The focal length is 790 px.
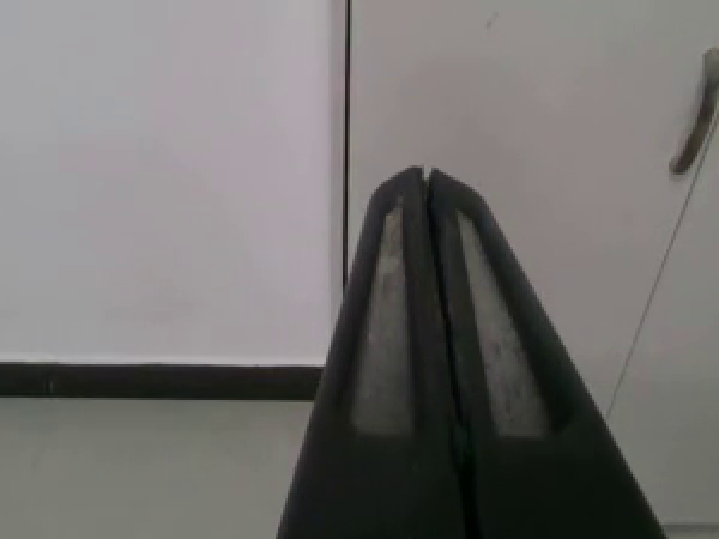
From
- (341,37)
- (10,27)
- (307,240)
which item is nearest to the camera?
(341,37)

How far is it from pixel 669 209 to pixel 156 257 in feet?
2.128

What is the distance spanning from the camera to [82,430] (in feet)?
3.766

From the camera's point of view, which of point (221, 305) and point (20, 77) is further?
point (221, 305)

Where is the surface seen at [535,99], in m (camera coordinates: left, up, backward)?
(-0.117, 0.113, -0.514)

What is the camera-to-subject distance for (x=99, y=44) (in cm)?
79.9

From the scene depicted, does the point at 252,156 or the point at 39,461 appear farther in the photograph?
the point at 39,461

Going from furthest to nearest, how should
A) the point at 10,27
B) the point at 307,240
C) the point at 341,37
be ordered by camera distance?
the point at 307,240, the point at 10,27, the point at 341,37

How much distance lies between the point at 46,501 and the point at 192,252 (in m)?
0.405

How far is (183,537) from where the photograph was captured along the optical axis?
1.045 m

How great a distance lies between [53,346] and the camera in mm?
1118

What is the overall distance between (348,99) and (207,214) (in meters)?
0.495

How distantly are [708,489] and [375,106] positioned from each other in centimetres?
63.8

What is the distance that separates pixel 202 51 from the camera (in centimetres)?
80.7

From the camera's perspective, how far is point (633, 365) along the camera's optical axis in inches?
28.40

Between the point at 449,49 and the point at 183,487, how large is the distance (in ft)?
2.654

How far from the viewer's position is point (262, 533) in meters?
1.052

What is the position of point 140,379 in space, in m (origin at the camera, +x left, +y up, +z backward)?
(0.322, -0.161, -1.155)

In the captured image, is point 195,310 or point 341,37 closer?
point 341,37

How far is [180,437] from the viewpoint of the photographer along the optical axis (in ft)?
3.750

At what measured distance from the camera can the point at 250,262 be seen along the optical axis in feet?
3.325

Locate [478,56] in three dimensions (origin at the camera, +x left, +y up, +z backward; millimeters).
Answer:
(-75, 136, -489)

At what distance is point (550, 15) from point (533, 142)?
0.311 feet
